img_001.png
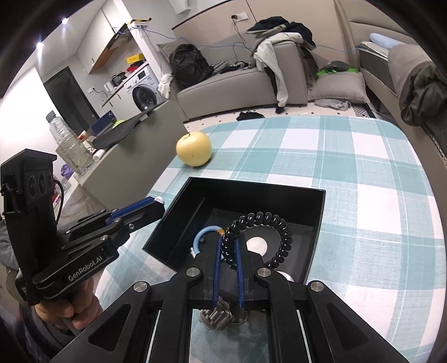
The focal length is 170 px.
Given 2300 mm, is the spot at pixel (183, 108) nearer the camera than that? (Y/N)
Y
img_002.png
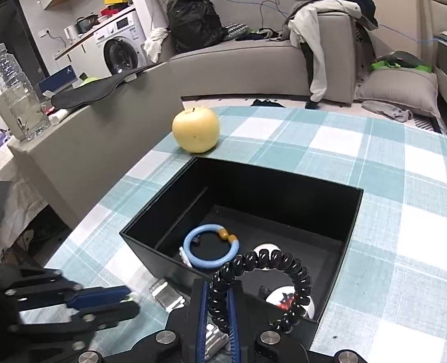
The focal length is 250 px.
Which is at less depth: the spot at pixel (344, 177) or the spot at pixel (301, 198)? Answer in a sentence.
Checking the spot at pixel (344, 177) against the spot at pixel (301, 198), the one with less depth is the spot at pixel (301, 198).
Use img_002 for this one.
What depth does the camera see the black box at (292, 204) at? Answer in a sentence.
The distance from the camera to the black box at (292, 204) is 234 mm.
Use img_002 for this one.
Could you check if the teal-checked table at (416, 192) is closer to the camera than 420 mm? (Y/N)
Y
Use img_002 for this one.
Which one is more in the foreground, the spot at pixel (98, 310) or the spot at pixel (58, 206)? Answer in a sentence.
Of the spot at pixel (98, 310) and the spot at pixel (58, 206), the lower depth value goes to the spot at pixel (98, 310).
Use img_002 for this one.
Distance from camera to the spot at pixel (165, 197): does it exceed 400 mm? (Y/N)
N
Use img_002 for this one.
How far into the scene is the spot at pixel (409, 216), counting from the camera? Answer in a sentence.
The z-distance from the camera to the spot at pixel (409, 216) is 228 mm.
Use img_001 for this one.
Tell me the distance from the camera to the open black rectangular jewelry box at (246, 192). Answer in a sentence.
Along the camera's viewing axis, the open black rectangular jewelry box at (246, 192) is 200 mm out.
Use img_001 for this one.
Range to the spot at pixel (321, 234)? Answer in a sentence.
Looking through the camera, the spot at pixel (321, 234) is about 186 mm away.
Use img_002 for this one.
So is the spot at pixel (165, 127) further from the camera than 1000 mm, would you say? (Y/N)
N
